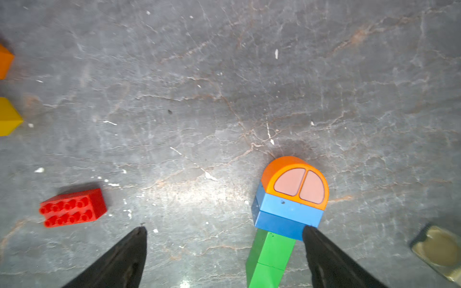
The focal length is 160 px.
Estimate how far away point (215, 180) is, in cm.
20.0
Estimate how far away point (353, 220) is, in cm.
20.2
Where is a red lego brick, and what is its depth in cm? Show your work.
Location: (79, 207)
Edges: (70, 193), (75, 223)
Size in pixels = sqrt((75 - 70)^2 + (223 - 193)^2) = 30 px
True size ≈ 3.4 cm
Distance = focal length * true size / size in pixels = 160 * 3.4 / 30 = 18.1 cm
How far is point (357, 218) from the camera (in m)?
0.201
